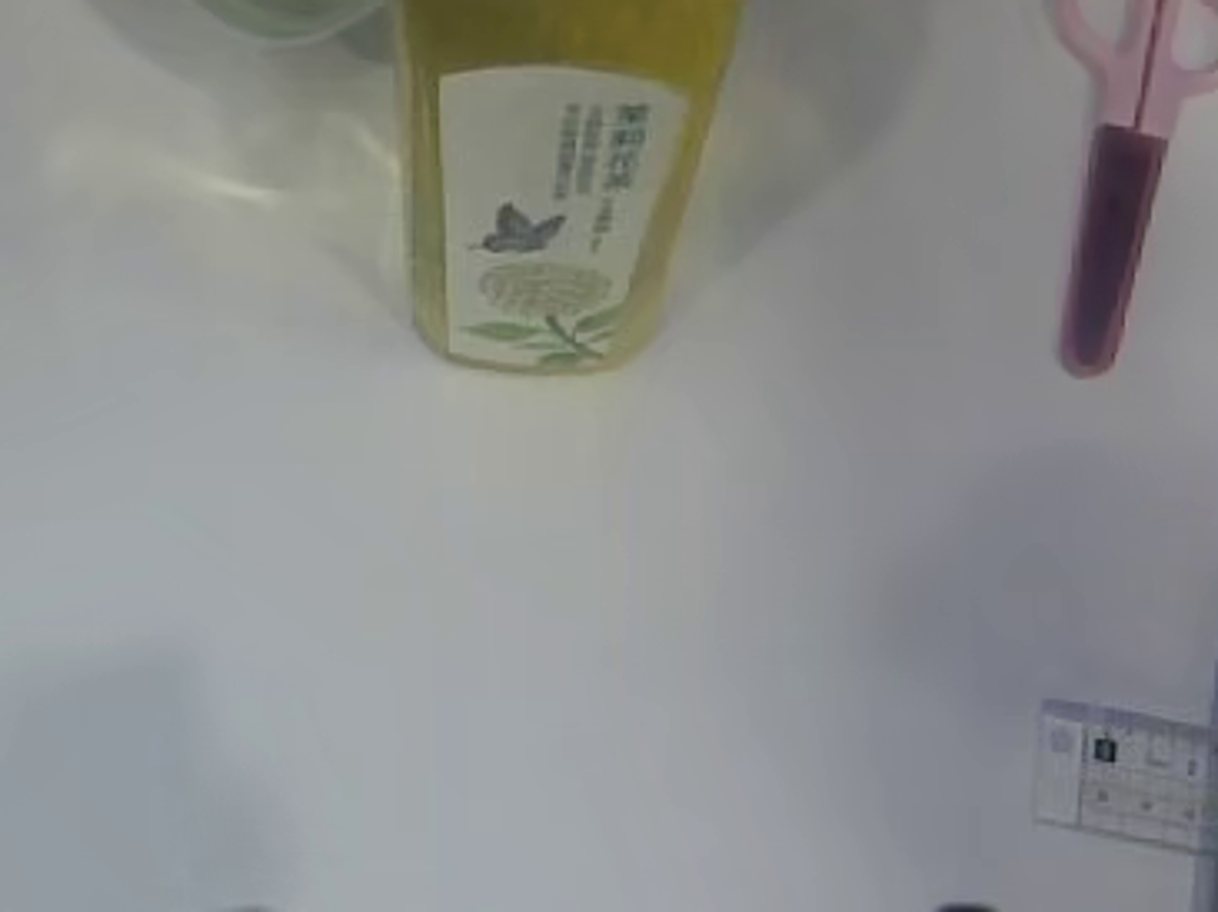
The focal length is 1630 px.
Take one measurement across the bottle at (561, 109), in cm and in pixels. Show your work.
Real size ≈ 5.6 cm
Edges: (404, 109), (713, 109)
Size in the image = 713 − 404 = 309 px
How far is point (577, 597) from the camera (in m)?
0.382
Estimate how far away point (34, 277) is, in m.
0.392
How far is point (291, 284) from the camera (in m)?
0.398
